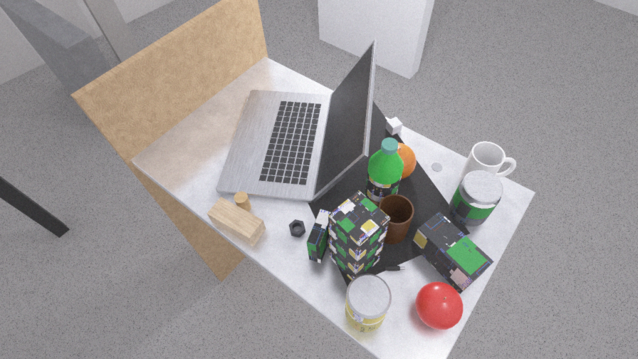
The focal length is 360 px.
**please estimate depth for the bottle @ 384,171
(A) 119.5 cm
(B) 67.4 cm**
B

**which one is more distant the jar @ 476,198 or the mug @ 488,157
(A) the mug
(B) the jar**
A

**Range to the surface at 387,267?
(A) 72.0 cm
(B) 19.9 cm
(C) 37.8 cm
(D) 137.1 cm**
A

